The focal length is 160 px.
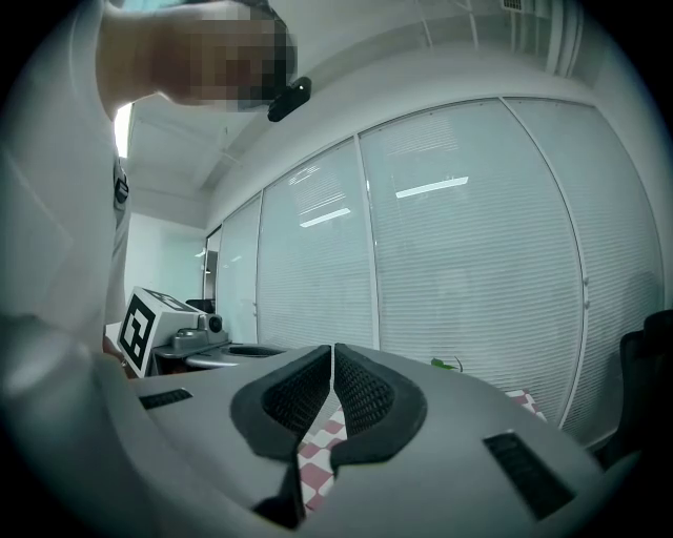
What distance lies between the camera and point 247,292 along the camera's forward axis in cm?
142.1

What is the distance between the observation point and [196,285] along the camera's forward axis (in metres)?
2.321

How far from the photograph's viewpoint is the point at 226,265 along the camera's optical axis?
177.1cm

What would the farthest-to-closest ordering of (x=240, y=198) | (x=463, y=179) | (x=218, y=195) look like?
1. (x=218, y=195)
2. (x=240, y=198)
3. (x=463, y=179)

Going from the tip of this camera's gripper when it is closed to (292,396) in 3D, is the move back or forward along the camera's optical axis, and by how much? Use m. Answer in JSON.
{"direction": "back", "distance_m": 0.044}

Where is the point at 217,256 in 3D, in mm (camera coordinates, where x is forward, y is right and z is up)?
(2129, -1867, 140)

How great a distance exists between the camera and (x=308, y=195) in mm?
1124

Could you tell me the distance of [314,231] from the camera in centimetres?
105.0

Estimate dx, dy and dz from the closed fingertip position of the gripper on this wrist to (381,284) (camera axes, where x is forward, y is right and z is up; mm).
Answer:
(684, 232, -41)

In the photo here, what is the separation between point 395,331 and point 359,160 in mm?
1050

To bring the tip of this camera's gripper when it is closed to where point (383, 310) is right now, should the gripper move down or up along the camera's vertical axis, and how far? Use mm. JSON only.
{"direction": "down", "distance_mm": 173}

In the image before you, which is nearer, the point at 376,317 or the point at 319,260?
the point at 376,317

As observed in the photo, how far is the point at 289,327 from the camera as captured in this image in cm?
108.0

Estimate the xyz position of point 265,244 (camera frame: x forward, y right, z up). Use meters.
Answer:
(1.339, -0.638, 0.193)

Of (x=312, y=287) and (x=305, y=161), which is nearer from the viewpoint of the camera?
(x=312, y=287)

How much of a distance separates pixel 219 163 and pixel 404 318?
344.6 cm

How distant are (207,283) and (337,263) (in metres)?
2.675

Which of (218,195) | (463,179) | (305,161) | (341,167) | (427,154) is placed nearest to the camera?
(463,179)

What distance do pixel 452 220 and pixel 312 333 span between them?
1012 millimetres

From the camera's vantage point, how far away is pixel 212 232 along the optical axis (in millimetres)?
2341

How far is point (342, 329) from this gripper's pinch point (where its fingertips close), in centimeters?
82.4

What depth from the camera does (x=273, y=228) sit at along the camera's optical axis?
1298mm

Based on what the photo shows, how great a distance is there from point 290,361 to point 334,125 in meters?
1.576

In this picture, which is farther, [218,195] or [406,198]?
[218,195]

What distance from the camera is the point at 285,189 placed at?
4.235 feet

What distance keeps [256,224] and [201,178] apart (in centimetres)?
213.9

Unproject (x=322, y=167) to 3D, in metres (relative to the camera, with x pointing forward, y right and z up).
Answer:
(1.093, -0.112, 0.750)
